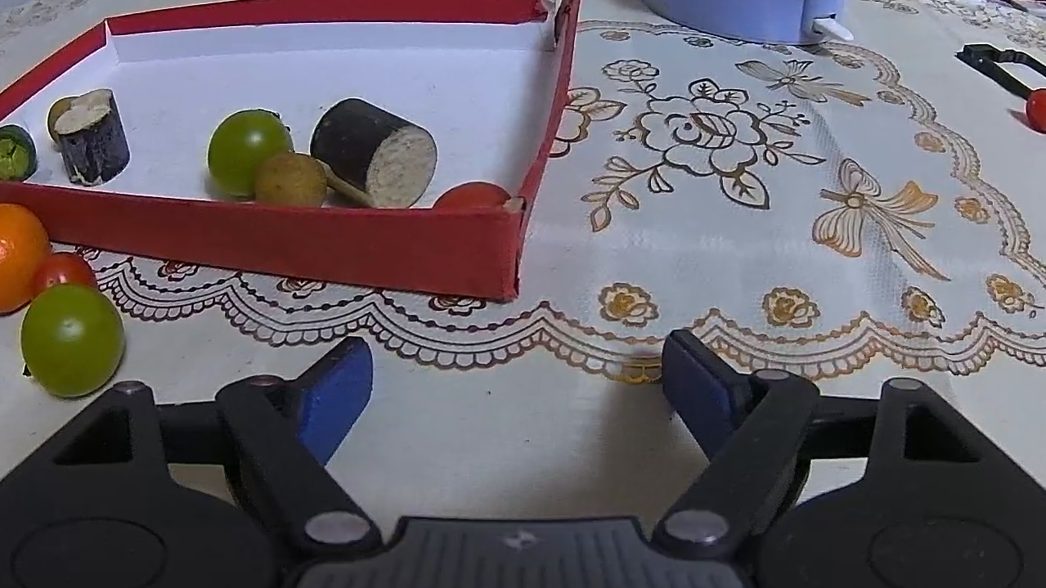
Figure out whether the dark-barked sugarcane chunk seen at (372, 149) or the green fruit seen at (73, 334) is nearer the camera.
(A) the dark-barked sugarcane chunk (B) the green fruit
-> (B) the green fruit
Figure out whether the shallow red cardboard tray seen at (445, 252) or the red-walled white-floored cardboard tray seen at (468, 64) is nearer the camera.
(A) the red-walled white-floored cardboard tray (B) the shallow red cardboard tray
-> (B) the shallow red cardboard tray
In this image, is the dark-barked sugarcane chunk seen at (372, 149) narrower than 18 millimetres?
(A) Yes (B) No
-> (B) No
